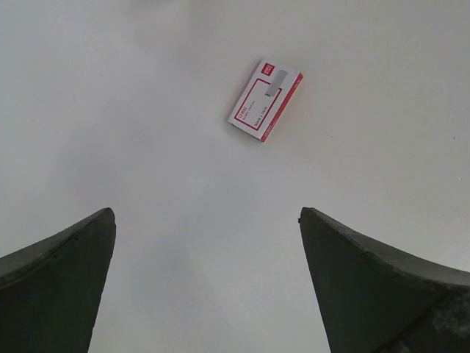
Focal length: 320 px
To line the gripper up with the grey strip at [270, 92], it needs to move 0.057 meters to the right.
The scene depth at the grey strip at [270, 92] is 0.290 meters.
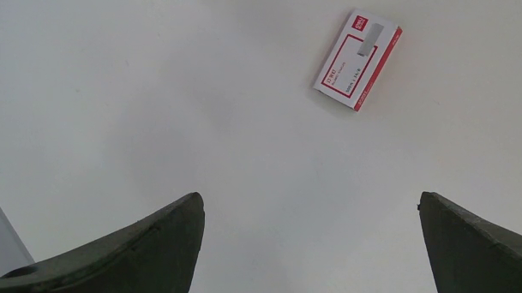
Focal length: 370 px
To line the gripper up with the red-and-white box at [368, 39], it needs to move 0.042 meters to the right.
The scene depth at the red-and-white box at [368, 39] is 0.278 meters.
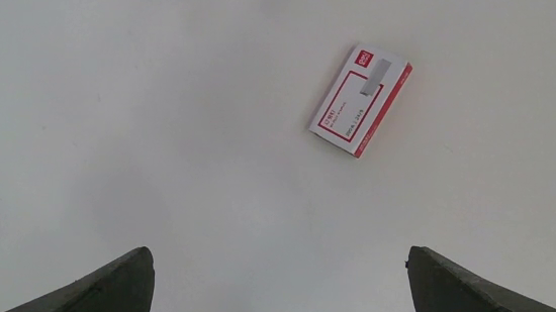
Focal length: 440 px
To line the gripper up with the grey strip at [382, 65], it needs to move 0.067 meters to the right.
The scene depth at the grey strip at [382, 65] is 0.289 meters.
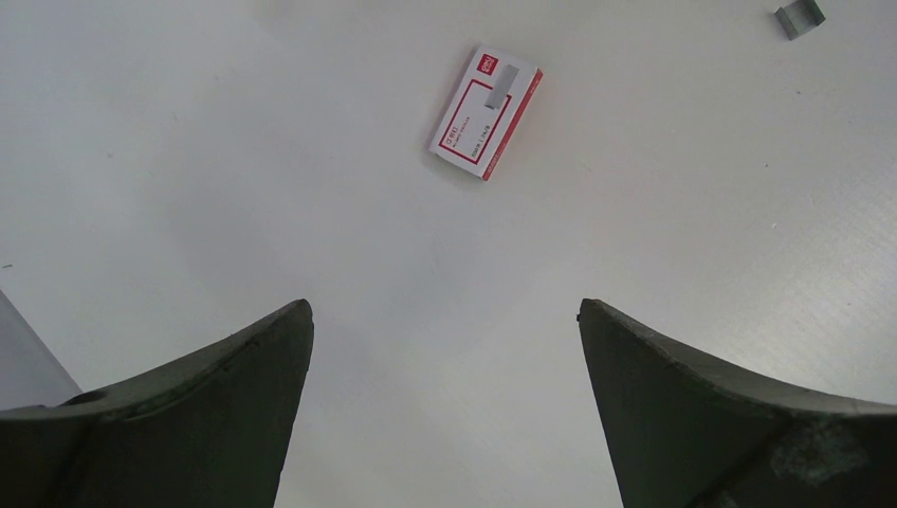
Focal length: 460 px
To line the gripper up with the red-and-white box at [499, 82], it needs to move 0.030 meters to the right.
The scene depth at the red-and-white box at [499, 82] is 0.259 meters.
